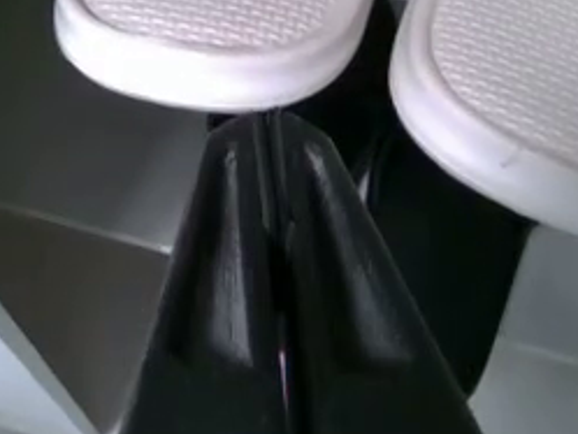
the spot at pixel <119, 309> depth (from camera) - 60.7 centimeters
viewer distance to the spot at pixel <391, 196> - 41.4 centimeters
the spot at pixel <63, 121> camera depth - 44.1 centimeters
further back: the spot at pixel <535, 186> or the spot at pixel <52, 184> - the spot at pixel <52, 184>
